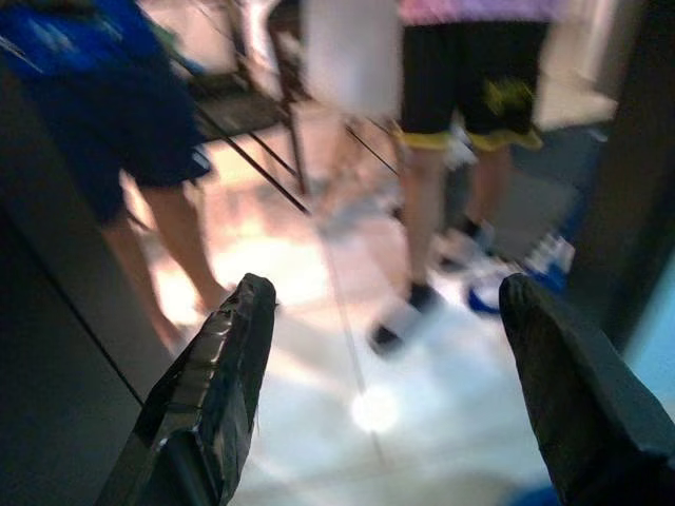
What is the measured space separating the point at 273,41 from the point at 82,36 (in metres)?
0.76

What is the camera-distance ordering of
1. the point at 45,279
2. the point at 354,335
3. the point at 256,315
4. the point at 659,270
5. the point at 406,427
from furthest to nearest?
the point at 354,335, the point at 406,427, the point at 659,270, the point at 45,279, the point at 256,315

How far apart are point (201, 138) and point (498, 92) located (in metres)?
0.66

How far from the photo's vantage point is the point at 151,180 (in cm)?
93.0

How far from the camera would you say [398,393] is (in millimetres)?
1007

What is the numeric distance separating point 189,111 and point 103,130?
17.6cm

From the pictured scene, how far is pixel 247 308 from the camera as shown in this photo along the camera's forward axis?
8.7 cm

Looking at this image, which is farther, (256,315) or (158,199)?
(158,199)

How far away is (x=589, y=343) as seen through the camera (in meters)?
0.08

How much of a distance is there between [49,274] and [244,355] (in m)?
0.49

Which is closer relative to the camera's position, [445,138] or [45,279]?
[45,279]

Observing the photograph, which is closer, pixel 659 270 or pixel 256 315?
pixel 256 315

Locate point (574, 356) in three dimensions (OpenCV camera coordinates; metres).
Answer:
(0.040, 0.018, 0.075)

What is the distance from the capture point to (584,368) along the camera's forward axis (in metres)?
0.07

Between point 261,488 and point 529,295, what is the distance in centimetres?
92.5

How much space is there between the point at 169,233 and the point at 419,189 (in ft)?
2.01

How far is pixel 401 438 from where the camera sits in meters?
0.93

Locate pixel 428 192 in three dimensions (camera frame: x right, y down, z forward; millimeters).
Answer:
(203, -143, 1037)

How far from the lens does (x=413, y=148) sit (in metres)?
0.99

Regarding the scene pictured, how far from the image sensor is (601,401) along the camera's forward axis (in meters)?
0.07

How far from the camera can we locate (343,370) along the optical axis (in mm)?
1069

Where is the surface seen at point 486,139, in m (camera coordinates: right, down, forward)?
(0.351, -0.277, 1.066)

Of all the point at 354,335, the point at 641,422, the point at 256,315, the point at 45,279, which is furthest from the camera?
the point at 354,335
